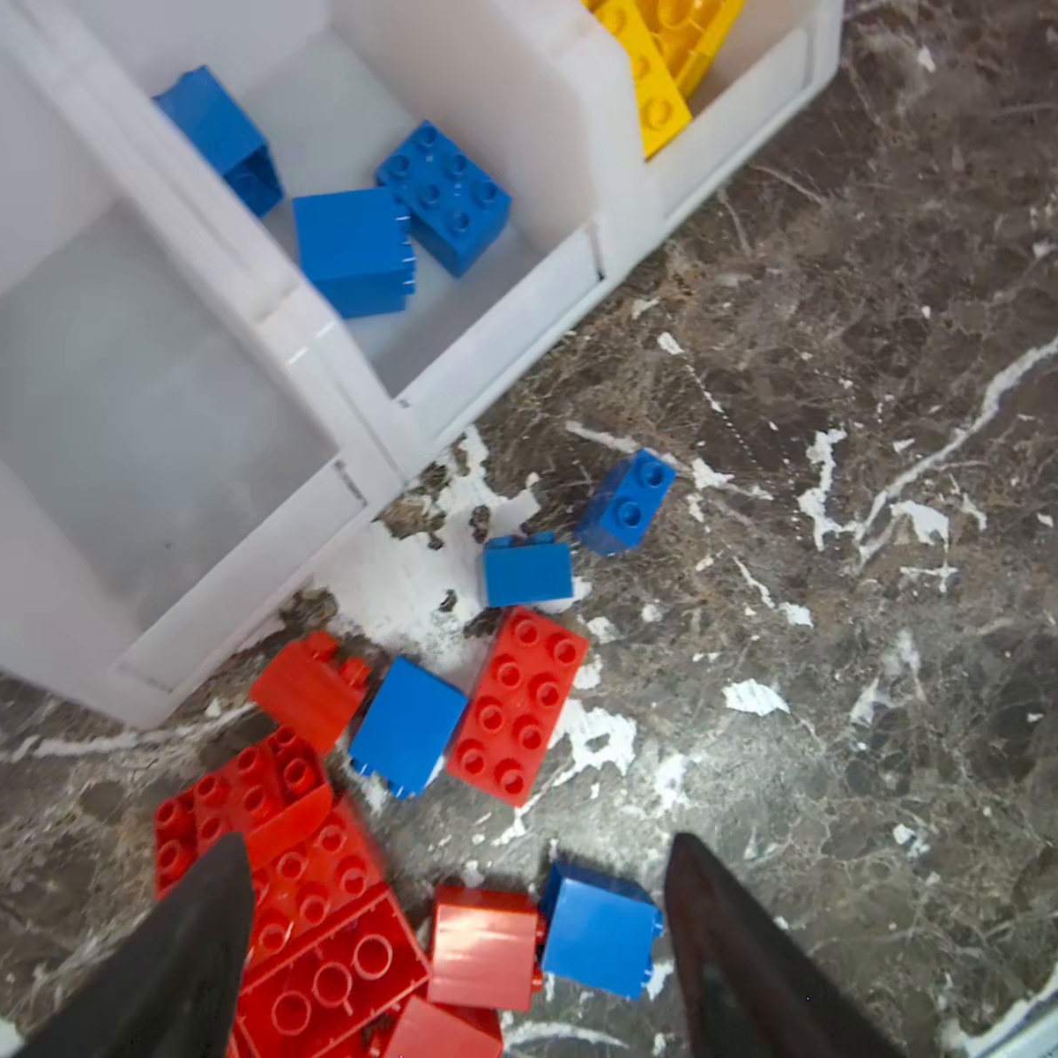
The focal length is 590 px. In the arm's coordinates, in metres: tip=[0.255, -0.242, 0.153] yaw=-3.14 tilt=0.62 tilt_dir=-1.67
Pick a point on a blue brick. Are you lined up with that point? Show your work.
Blue brick: pixel (419, 707)
Spot straight below the gripper: (432, 724)
Offset right in the image ≈ -0.006 m
Offset up in the image ≈ 0.006 m
Image right, in the arm's axes = (cos(yaw), sin(yaw)) = (cos(-3.14), sin(-3.14)) = (-1.000, -0.002)
Image up, in the arm's axes = (-sin(yaw), cos(yaw)) = (0.002, -1.000)
Move = offset right × image right + offset up × image up = -0.006 × (-1.000, -0.002) + 0.006 × (0.002, -1.000) = (0.006, -0.006) m
Target = tip + move = (0.255, -0.242) + (0.006, -0.006) = (0.261, -0.248) m
Distance to move = √(0.006² + (-0.006)²) = 0.008 m
Lined up (within 0.02 m)? 0.008 < 0.02, so yes
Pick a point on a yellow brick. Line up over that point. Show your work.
Yellow brick: pixel (666, 115)
Spot straight below the gripper: (432, 724)
Offset right in the image ≈ 0.081 m
Offset up in the image ≈ 0.206 m
Image right, in the arm's axes = (cos(yaw), sin(yaw)) = (cos(-3.14), sin(-3.14)) = (-1.000, -0.002)
Image up, in the arm's axes = (-sin(yaw), cos(yaw)) = (0.002, -1.000)
Move = offset right × image right + offset up × image up = 0.081 × (-1.000, -0.002) + 0.206 × (0.002, -1.000) = (-0.081, -0.206) m
Target = tip + move = (0.255, -0.242) + (-0.081, -0.206) = (0.174, -0.448) m
Distance to move = √((-0.081)² + (-0.206)²) = 0.221 m
Lined up already (within 0.02 m)? 0.221 ≥ 0.02, so no
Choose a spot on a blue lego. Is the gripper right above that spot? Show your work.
Blue lego: pixel (460, 207)
Spot straight below the gripper: (432, 724)
Offset right in the image ≈ 0.009 m
Offset up in the image ≈ 0.189 m
Image right, in the arm's axes = (cos(yaw), sin(yaw)) = (cos(-3.14), sin(-3.14)) = (-1.000, -0.002)
Image up, in the arm's axes = (-sin(yaw), cos(yaw)) = (0.002, -1.000)
Move = offset right × image right + offset up × image up = 0.009 × (-1.000, -0.002) + 0.189 × (0.002, -1.000) = (-0.009, -0.189) m
Target = tip + move = (0.255, -0.242) + (-0.009, -0.189) = (0.246, -0.431) m
Distance to move = √((-0.009)² + (-0.189)²) = 0.189 m
Lined up (within 0.02 m)? 0.189 ≥ 0.02, so no
